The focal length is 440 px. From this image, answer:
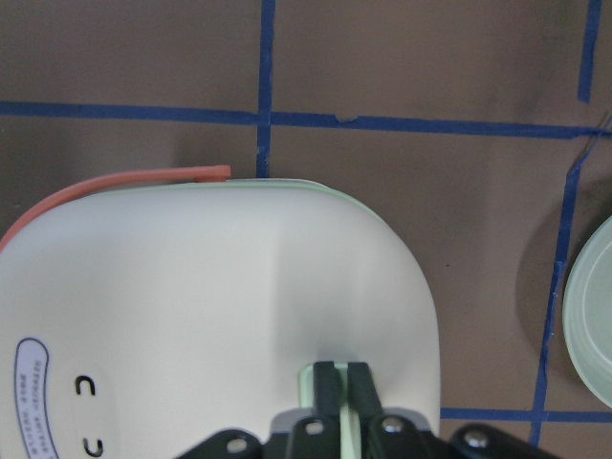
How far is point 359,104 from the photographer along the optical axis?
33.5 cm

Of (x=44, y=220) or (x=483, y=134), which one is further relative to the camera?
(x=483, y=134)

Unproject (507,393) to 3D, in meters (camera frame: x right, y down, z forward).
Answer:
(0.166, 0.142, 0.375)

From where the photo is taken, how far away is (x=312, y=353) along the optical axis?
0.579 ft

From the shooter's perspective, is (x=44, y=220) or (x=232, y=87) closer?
(x=44, y=220)

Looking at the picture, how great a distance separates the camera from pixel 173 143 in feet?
1.106

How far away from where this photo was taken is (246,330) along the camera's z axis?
176 mm

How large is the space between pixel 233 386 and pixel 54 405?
76 mm

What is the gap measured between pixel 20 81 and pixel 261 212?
0.878 ft

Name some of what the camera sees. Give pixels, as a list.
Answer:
- green button (306, 385)

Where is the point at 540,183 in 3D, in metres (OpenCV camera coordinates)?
(0.180, -0.034, 0.348)

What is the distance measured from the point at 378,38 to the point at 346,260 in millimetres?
219

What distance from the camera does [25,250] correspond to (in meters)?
0.182

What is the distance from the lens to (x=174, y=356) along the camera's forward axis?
178 mm

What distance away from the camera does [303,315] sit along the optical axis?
17.5 cm

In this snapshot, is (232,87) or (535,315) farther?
(535,315)

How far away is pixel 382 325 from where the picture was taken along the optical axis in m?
0.176

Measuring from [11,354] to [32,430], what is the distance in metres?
0.034
